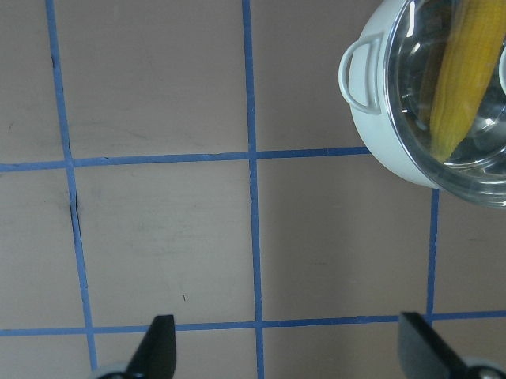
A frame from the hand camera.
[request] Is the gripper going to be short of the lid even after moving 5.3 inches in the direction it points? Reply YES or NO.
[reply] YES
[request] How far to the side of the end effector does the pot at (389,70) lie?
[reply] 4.3 inches right
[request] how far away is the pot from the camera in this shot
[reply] 13.0 inches
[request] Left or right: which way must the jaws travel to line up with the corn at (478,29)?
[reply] right
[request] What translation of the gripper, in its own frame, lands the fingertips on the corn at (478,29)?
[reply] 8.3 inches right / 7.7 inches up / 8.7 inches forward
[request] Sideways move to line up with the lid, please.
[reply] 7.4 inches right
